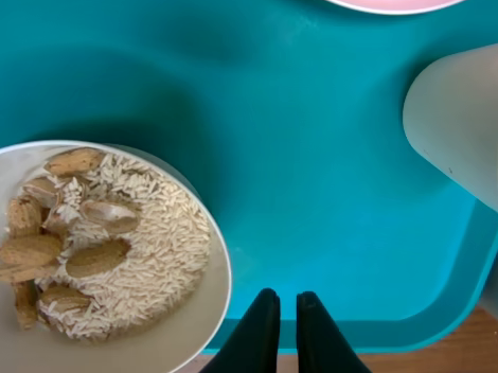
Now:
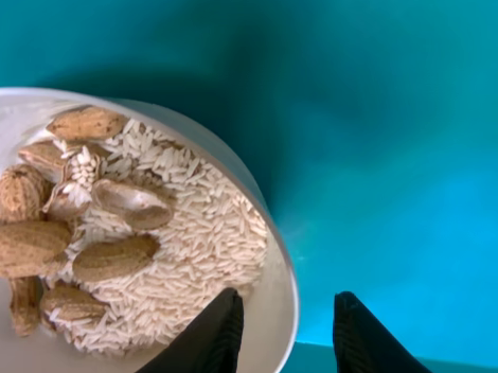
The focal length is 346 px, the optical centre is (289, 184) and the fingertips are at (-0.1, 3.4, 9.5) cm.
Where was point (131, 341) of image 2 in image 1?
[112, 325]
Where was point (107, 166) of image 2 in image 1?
[89, 191]
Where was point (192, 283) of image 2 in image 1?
[157, 272]
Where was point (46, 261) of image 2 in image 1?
[44, 265]
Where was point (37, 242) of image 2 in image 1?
[41, 248]
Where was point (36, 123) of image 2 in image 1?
[34, 165]
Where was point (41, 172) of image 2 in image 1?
[38, 200]
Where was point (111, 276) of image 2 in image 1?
[96, 271]
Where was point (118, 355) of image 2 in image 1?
[101, 338]
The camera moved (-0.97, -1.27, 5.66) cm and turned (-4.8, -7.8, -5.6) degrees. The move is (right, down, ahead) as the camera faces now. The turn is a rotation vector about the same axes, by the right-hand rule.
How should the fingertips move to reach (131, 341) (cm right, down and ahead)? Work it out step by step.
Match in image 1: (112, 325)
Lens distortion: small
With the camera's turn undone = (112, 325) rotated by (4.8, 7.8, 5.6) degrees = (161, 271)
Shift in y = 271 - 341 = -70 px
Pixels from centre = 271 - 184 = 87 px
Depth = (focal length · move down - pixels from centre · move ahead) / shift = (346 · (-1.27) - 87 · 5.66) / (-70) = (-439.42 - 492.42) / (-70) = -931.84 / (-70) = 13.3 cm
Right of the camera = (x - centre x) · depth / focal length = (131 - 289) · 13.3 / 346 = -6.1 cm
Down from the camera = (y - centre y) · depth / focal length = (341 - 184) · 13.3 / 346 = 6.0 cm
From the fingertips = (right, down, depth) - fingertips = (-6.1, 6.0, 13.3) - (-0.1, 3.4, 9.5) = (-6.0, 2.6, 3.8) cm
Would closing now pinch that exact spot? no
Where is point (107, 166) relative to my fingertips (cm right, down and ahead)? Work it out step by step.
Match in image 1: (89, 191)
Lens distortion: small
With the camera's turn undone = (89, 191) rotated by (4.8, 7.8, 5.6) degrees = (149, 146)
Shift in x = 149 - 107 = 42 px
Pixels from centre = 149 - 289 = -140 px
Depth = (focal length · move right - pixels from centre · move ahead) / shift = (346 · (-0.97) - (-140) · 5.66) / 42 = (-335.62 - (-792.4)) / 42 = 456.78 / 42 = 10.9 cm
Right of the camera = (x - centre x) · depth / focal length = (107 - 289) · 10.9 / 346 = -5.7 cm
Down from the camera = (y - centre y) · depth / focal length = (166 - 184) · 10.9 / 346 = -0.6 cm
From the fingertips = (right, down, depth) - fingertips = (-5.7, -0.6, 10.9) - (-0.1, 3.4, 9.5) = (-5.6, -4.0, 1.4) cm
Would closing now pinch that exact spot? no
